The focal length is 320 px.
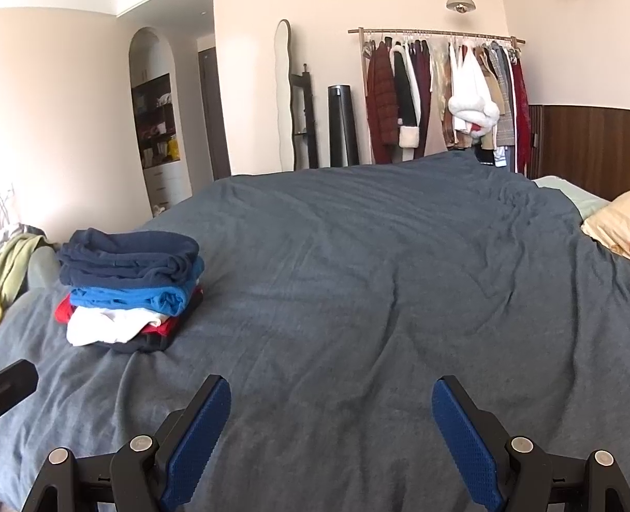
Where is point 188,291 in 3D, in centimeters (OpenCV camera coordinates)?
(-20.0, 5.3, 47.8)

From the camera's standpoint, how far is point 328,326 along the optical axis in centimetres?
45.0

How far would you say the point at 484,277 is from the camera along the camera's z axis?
52.5cm

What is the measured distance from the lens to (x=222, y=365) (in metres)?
0.388

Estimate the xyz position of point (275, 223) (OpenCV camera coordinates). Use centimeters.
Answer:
(-11.5, -9.4, 91.8)

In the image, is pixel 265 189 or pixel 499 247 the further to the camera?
pixel 265 189

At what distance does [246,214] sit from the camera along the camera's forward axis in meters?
1.052

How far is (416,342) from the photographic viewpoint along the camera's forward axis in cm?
38.6

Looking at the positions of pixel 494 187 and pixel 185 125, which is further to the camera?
pixel 185 125

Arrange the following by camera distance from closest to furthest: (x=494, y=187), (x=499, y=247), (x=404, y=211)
(x=499, y=247) → (x=404, y=211) → (x=494, y=187)

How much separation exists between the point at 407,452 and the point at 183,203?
1431 millimetres

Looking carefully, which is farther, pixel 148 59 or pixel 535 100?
pixel 148 59

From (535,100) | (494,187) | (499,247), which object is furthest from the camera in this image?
(535,100)

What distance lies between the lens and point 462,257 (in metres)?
0.612

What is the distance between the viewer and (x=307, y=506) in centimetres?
20.1

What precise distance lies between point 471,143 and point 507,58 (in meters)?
0.587

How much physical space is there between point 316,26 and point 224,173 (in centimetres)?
245.7

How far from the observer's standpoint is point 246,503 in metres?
0.205

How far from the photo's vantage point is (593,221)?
0.607 m

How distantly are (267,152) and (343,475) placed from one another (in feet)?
7.244

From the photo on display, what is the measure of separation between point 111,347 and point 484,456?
0.545 m

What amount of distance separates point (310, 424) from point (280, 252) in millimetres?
470

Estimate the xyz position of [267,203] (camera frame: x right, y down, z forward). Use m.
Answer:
(-0.173, -0.191, 1.150)
